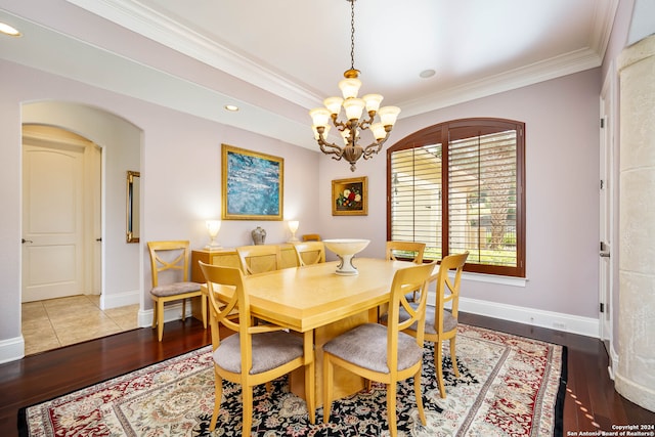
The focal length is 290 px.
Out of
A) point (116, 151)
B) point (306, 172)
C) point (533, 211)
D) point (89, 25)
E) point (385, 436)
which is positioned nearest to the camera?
point (385, 436)

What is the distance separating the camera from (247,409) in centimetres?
150

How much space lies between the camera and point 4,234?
2.48m

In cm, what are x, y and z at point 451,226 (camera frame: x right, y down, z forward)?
(164, 11, 384)

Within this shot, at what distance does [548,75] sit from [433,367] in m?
3.28

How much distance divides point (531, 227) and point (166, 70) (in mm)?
4054

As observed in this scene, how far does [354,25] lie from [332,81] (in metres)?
1.04

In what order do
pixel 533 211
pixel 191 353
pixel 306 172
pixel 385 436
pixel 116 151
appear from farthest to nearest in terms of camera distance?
pixel 306 172 > pixel 116 151 > pixel 533 211 > pixel 191 353 > pixel 385 436

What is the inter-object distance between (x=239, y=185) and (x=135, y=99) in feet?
5.20

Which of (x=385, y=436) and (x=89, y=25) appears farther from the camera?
(x=89, y=25)

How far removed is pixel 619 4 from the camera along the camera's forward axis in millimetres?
2127

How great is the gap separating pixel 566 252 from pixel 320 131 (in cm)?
289

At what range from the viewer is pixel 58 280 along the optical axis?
4.54 metres

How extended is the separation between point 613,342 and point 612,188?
1.21 m

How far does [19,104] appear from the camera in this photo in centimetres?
254

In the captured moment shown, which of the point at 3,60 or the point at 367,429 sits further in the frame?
the point at 3,60

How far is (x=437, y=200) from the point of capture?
397cm

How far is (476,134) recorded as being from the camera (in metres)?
3.66

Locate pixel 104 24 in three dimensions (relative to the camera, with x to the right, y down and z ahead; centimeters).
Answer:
(-170, -149, 224)

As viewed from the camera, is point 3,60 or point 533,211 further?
point 533,211

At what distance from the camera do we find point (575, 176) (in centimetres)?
304

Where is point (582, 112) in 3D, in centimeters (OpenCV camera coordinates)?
(263, -110, 301)

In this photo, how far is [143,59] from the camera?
2459 mm
